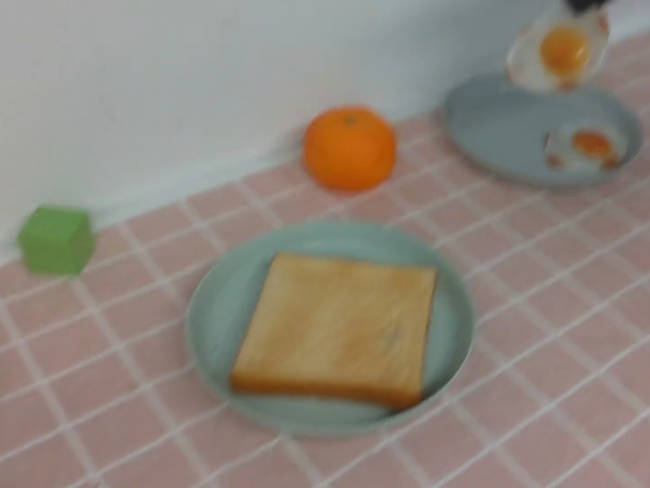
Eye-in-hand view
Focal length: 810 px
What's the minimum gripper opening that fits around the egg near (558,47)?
6.9 cm.
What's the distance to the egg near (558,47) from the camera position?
61.3 cm.
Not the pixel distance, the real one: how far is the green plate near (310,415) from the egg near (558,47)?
31.9 cm.
